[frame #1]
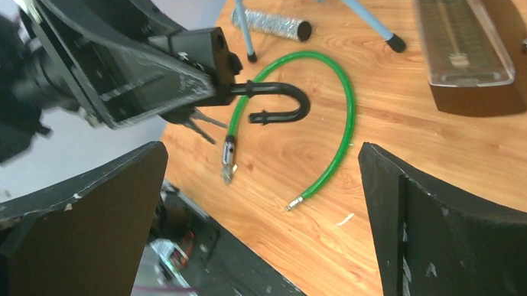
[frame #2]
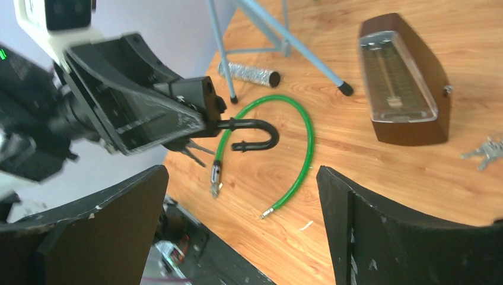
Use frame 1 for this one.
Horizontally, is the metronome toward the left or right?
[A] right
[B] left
[A]

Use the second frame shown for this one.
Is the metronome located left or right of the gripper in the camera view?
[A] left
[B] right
[B]

